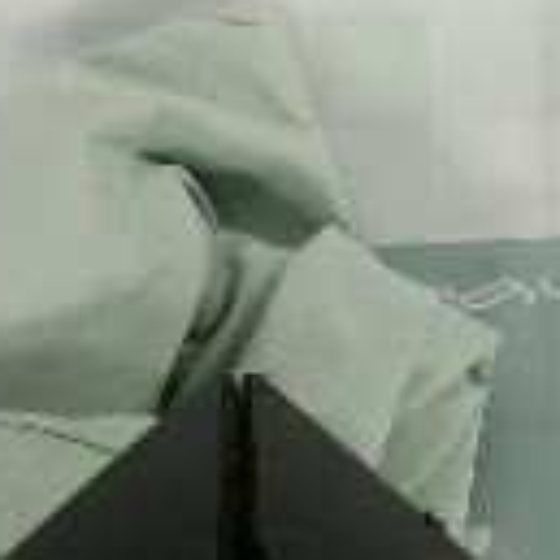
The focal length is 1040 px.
Depth of the surface at x=41, y=145 from the viewer?
a. 11.7 inches
b. 20.6 inches
c. 6.6 inches
d. 36.3 inches
Answer:
a
What's the distance to the surface at x=145, y=45 from the camera position?
a. 5.9 inches
b. 12.2 inches
Answer:
b
For the log: distance between the surface at x=58, y=19 and the surface at x=253, y=36?
a. 1.4 inches
b. 2.4 inches
c. 0.9 inches
d. 4.1 inches
Answer:
b
Depth reading at the surface at x=58, y=19?
a. 12.7 inches
b. 2.8 inches
c. 4.6 inches
d. 7.6 inches
Answer:
a
Depth estimate for the surface at x=353, y=184, please.
a. 13.5 inches
b. 7.4 inches
Answer:
a
How far off is the surface at x=497, y=397 from whoever took this picture?
a. 35.5 inches
b. 14.1 inches
c. 22.4 inches
Answer:
b
What's the z-distance of the surface at x=253, y=36 from the camera?
a. 43.8 inches
b. 12.5 inches
c. 23.4 inches
d. 6.7 inches
Answer:
b
